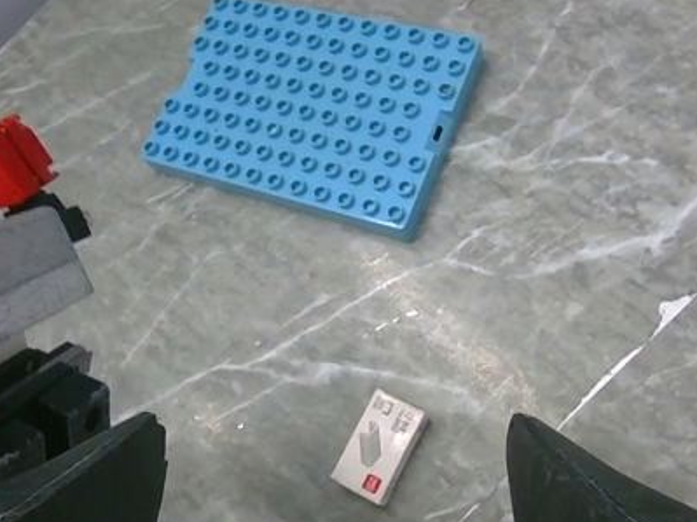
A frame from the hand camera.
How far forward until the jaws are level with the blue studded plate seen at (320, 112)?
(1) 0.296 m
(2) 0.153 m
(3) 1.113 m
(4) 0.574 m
1
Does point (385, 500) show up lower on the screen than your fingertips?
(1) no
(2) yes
2
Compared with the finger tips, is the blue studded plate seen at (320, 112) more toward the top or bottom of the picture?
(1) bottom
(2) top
2
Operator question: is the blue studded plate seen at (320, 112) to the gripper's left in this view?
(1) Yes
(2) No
1
